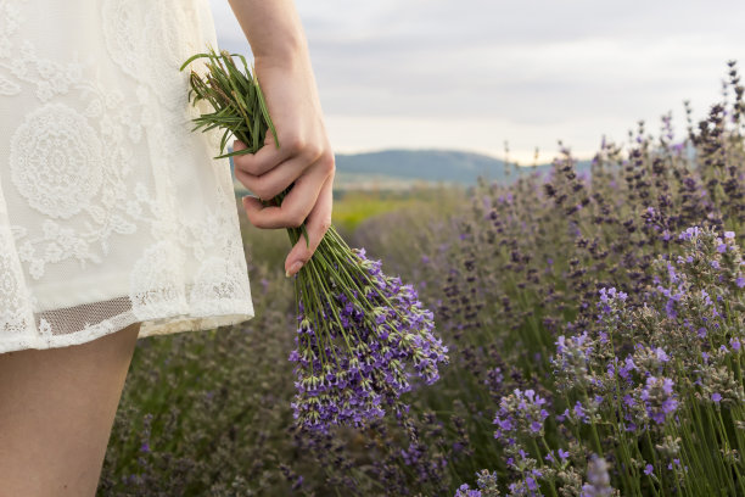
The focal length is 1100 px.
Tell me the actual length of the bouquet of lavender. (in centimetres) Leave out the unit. 28.0
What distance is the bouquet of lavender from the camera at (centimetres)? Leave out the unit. 76.4
